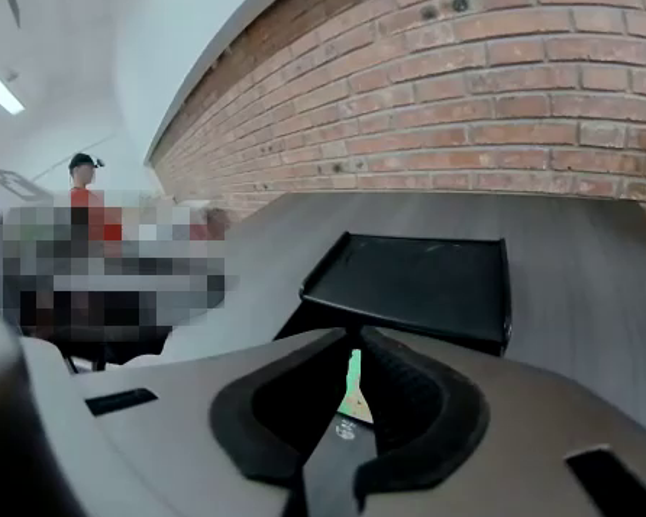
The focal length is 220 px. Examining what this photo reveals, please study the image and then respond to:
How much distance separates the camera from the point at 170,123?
4.880 feet

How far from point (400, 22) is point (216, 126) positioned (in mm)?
1087

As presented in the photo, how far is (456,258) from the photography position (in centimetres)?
24.2

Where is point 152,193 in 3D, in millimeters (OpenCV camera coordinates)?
(-2762, -917, 3034)

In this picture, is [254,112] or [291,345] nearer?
[291,345]

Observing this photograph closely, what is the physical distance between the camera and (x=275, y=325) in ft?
1.21

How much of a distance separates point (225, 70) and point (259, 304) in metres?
1.00

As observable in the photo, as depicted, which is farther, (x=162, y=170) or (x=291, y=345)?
(x=162, y=170)

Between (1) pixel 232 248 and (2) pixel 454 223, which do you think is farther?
(1) pixel 232 248

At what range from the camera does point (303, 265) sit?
47.4cm

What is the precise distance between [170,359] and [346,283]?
1.209ft

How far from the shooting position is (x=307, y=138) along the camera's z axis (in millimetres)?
695

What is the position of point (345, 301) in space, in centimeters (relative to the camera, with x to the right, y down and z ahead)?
(2.6, 5.2, 26.3)

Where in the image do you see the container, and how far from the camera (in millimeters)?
(414,283), 244 millimeters

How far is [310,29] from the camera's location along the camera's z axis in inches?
16.51

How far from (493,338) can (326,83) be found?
0.70m

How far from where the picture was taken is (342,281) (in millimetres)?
291

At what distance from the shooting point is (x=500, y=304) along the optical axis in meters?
0.18
